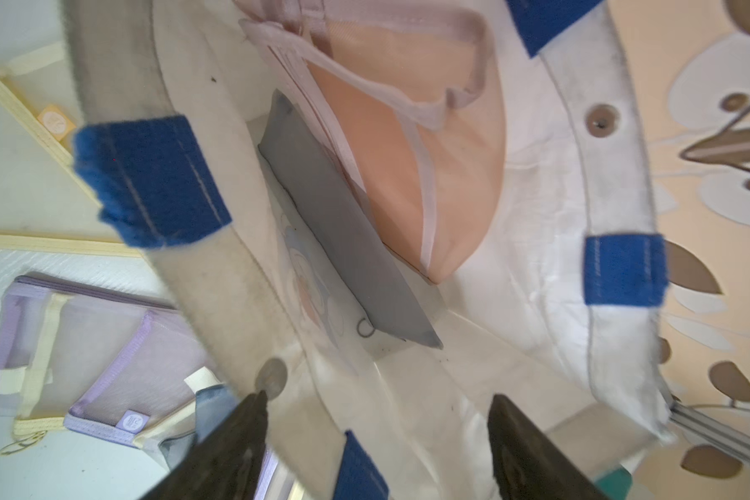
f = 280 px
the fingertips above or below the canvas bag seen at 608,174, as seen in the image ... below
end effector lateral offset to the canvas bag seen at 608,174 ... right by 12.6 cm
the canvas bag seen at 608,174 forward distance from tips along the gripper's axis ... 9.2 cm
